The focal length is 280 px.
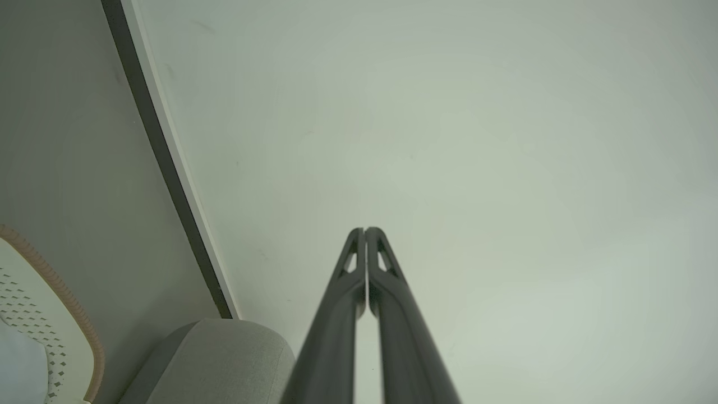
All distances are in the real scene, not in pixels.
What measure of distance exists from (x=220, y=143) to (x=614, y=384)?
1711 mm

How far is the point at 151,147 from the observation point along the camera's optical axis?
2.062 feet

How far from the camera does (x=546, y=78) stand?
54.0 centimetres

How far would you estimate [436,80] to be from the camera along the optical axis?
550mm

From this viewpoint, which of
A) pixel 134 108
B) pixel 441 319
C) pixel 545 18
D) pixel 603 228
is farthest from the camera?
pixel 441 319

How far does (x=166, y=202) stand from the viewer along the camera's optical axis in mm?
683

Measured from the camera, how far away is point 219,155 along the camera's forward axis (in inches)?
25.30

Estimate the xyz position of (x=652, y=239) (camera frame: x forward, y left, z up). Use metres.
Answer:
(0.721, -0.811, -0.072)

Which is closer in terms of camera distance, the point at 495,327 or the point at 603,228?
the point at 603,228

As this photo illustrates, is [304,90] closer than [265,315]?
Yes

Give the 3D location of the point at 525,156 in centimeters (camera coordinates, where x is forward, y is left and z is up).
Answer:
(62.5, -38.4, 13.2)

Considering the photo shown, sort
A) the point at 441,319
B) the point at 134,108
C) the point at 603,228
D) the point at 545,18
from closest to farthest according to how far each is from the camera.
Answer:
the point at 545,18 < the point at 134,108 < the point at 603,228 < the point at 441,319

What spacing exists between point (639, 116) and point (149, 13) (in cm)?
103.0

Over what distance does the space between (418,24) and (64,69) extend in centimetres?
61.7

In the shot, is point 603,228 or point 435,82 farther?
point 603,228

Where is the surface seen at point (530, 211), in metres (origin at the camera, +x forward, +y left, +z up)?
(0.697, -0.441, 0.005)

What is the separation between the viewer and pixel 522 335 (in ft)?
3.088

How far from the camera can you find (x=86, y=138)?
47.3 centimetres

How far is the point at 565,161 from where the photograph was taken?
62.7cm

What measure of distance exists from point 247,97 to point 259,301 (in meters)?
0.630

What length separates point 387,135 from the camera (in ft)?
1.995

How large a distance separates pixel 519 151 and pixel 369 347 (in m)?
0.770

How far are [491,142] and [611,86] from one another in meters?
0.257
